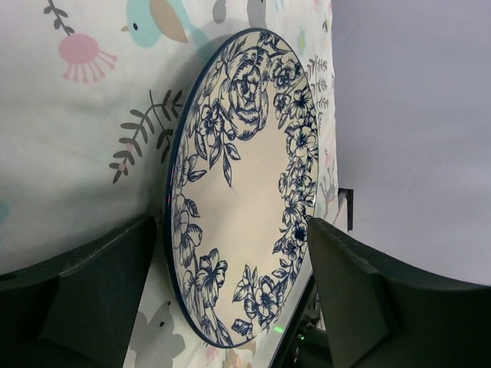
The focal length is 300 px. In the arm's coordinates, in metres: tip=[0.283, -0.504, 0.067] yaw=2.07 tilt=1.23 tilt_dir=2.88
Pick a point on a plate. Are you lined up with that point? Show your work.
Plate: at (245, 184)
Where the gripper would land if it went straight down: (186, 216)
Error right in the image ≈ 0.066 m
Error up in the image ≈ 0.011 m
Image right, in the arm's axes = (cos(yaw), sin(yaw)) = (cos(2.07), sin(2.07)) = (-0.479, 0.878)
Image up, in the arm's axes = (-sin(yaw), cos(yaw)) = (-0.878, -0.479)
Move = error right × image right + error up × image up = 0.066 × (-0.479, 0.878) + 0.011 × (-0.878, -0.479) = (-0.041, 0.053) m
Goal = tip + move = (0.283, -0.504) + (-0.041, 0.053) = (0.242, -0.451) m
Distance to move = √((-0.041)² + 0.053²) = 0.067 m
Lined up (within 0.02 m)? 0.067 ≥ 0.02, so no
